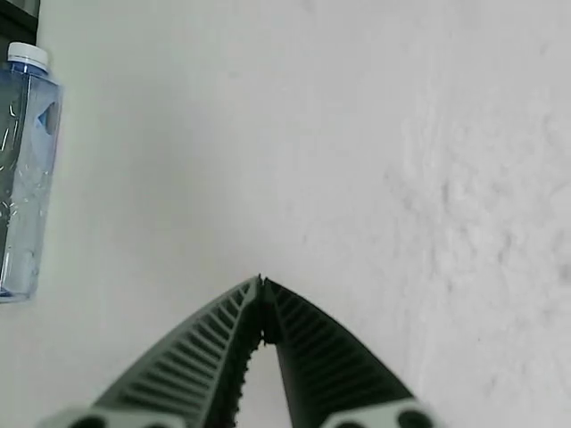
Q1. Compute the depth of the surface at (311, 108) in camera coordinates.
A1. From where the picture was taken, the surface at (311, 108) is about 0.319 m away.

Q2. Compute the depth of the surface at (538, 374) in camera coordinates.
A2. From where the picture was taken, the surface at (538, 374) is about 0.262 m away.

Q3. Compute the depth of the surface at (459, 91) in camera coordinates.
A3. From where the picture was taken, the surface at (459, 91) is about 0.288 m away.

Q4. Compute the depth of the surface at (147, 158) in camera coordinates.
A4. From where the picture was taken, the surface at (147, 158) is about 0.362 m away.

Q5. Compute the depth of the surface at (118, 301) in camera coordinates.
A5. From where the picture was taken, the surface at (118, 301) is about 0.360 m away.

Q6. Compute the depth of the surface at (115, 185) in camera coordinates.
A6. From where the picture was taken, the surface at (115, 185) is about 0.370 m away.

